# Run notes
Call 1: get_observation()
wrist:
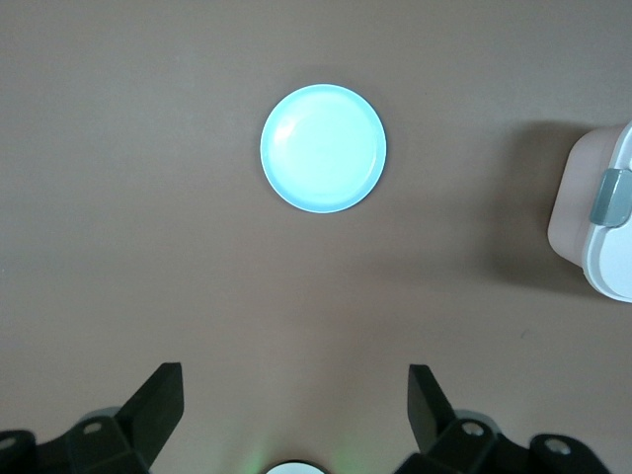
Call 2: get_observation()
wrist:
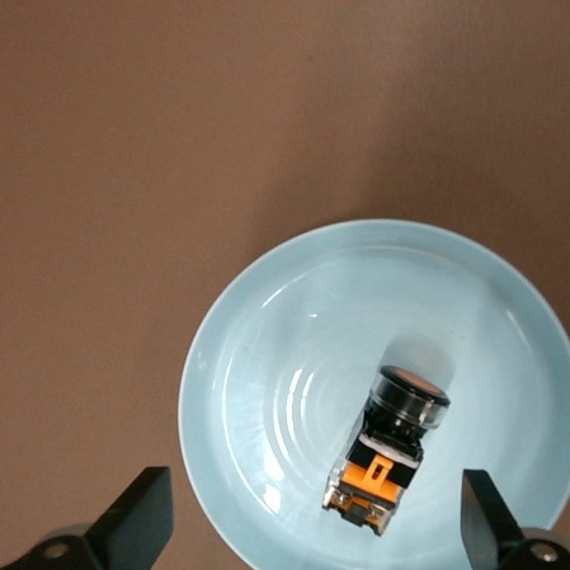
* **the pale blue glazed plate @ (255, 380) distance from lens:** 9.4 inches
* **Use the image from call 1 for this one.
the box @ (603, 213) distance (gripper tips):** 17.4 inches
